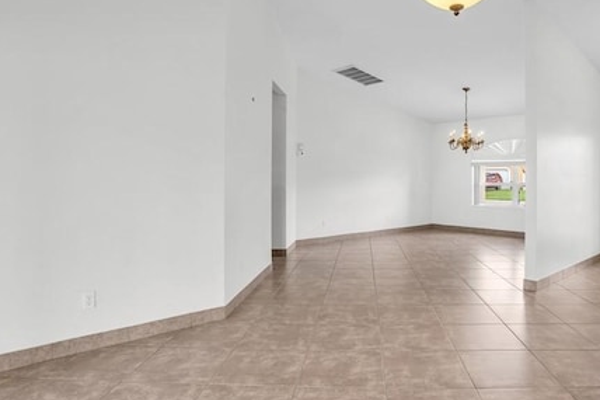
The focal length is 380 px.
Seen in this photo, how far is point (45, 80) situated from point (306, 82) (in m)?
4.81

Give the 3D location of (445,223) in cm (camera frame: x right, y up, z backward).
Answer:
(378, -61, -945)

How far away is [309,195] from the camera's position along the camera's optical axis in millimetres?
7229

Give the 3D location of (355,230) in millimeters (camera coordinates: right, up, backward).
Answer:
(1220, -639, -8037)

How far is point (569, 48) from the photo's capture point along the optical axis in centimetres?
426

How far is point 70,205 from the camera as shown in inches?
114

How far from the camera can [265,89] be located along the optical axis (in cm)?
458

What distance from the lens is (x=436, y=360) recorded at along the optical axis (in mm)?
2467

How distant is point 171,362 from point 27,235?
126 centimetres

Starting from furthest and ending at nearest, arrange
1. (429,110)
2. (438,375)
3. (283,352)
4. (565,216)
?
(429,110), (565,216), (283,352), (438,375)

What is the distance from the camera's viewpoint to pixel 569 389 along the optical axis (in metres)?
2.01

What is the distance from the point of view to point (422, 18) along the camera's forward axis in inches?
168

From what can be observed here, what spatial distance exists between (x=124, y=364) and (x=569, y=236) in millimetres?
4889

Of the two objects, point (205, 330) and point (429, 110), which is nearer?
point (205, 330)

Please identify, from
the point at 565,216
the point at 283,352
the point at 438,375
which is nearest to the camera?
the point at 438,375

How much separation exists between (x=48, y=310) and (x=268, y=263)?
98.7 inches

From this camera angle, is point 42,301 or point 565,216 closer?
point 42,301

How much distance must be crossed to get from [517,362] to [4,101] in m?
3.70

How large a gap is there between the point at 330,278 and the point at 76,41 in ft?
11.1

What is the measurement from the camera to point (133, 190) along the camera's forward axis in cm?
307

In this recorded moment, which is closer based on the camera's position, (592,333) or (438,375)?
(438,375)

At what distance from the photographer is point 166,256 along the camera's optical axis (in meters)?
3.20

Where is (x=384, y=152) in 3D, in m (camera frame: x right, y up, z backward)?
(2.00, 1.11, -8.58)
